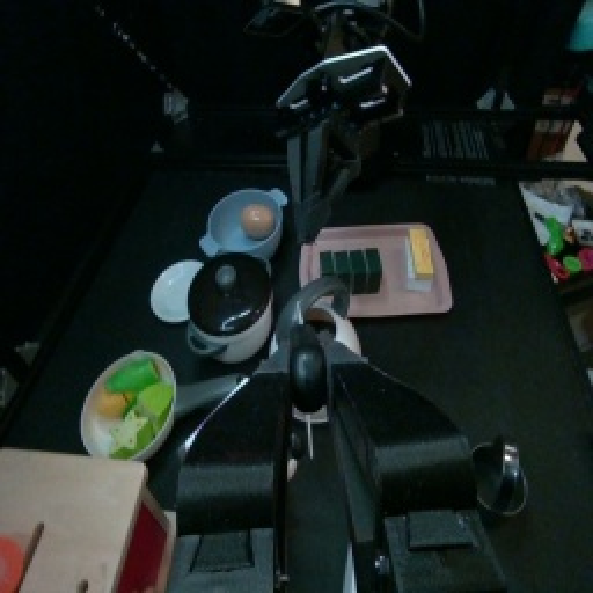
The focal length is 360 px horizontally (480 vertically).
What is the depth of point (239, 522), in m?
0.070
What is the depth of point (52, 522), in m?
0.272
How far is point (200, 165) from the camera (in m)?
0.666
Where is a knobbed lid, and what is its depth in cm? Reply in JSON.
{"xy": [228, 295], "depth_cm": 42.3}
